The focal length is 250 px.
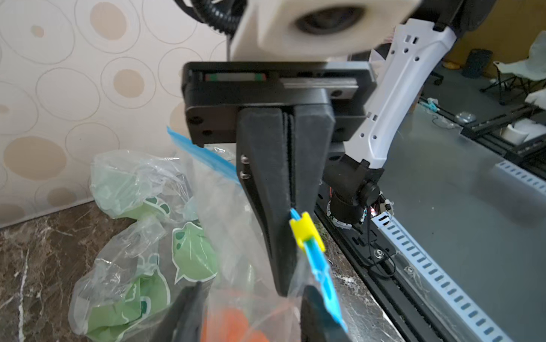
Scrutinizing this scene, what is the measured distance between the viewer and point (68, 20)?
391 mm

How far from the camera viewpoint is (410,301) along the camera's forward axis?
43.0 centimetres

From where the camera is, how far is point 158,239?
423 mm

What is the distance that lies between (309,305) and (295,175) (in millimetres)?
50

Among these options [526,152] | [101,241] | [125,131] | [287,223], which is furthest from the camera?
[526,152]

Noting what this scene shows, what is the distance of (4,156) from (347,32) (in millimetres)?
694

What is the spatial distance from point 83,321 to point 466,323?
0.531 metres

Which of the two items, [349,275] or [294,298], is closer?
[294,298]

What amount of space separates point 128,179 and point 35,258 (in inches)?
9.86

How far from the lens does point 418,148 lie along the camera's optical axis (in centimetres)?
69.4

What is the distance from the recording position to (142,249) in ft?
1.343

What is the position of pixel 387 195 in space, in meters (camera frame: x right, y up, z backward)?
(0.243, -0.046, -0.576)

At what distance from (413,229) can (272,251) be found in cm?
48.2

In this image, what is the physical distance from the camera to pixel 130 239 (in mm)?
401

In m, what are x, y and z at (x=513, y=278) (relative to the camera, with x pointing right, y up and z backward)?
(0.388, -0.160, -0.460)

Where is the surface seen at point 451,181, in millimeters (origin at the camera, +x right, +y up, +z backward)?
(398, -20, -612)

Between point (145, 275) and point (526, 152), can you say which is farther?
point (526, 152)

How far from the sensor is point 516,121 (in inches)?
30.66

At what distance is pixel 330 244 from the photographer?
1.605 feet

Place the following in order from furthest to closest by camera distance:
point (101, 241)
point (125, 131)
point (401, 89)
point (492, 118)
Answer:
point (492, 118) > point (125, 131) > point (101, 241) > point (401, 89)

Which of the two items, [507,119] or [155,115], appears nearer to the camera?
[155,115]

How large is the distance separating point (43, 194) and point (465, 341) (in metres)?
0.831

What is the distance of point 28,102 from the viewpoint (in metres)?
0.431
